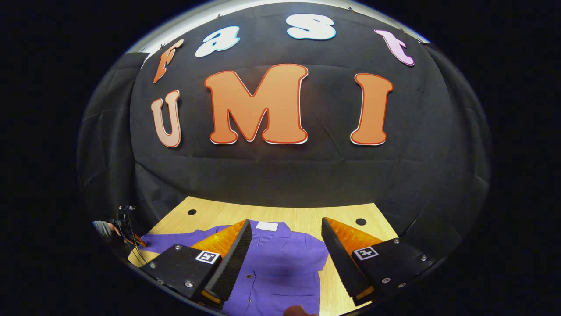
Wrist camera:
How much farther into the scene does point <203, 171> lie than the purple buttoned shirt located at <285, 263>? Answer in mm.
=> The camera's distance to point <203, 171> is greater than its distance to the purple buttoned shirt located at <285, 263> by 232 millimeters.
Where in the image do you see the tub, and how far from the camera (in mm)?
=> I can't tell, because I don't see any tub.
